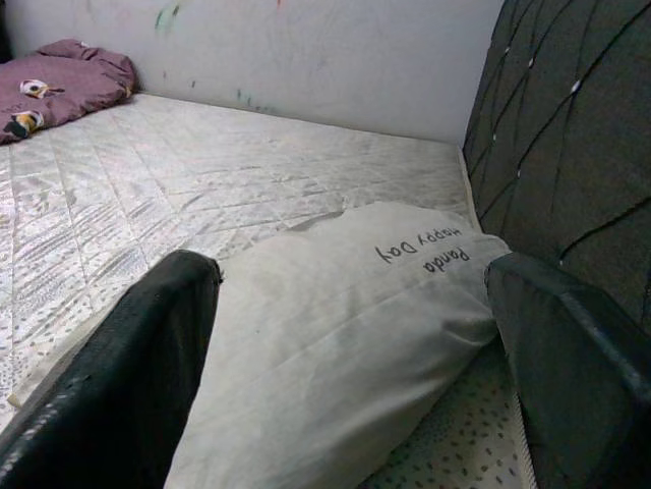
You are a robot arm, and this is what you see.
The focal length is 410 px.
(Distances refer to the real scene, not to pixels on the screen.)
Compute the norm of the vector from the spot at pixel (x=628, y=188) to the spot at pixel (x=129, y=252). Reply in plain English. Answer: approx 72.8 cm
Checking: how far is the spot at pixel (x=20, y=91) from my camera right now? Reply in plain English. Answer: Around 135.3 cm.
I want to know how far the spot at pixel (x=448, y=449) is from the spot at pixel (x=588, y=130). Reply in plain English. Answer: 41.3 cm
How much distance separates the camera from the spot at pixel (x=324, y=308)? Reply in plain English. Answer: Close to 41.4 cm.
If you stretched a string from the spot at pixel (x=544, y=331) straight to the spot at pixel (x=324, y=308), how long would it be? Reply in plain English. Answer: About 34.1 cm, straight-line.
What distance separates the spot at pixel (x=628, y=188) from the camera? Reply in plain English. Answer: 39.7 cm, roughly.
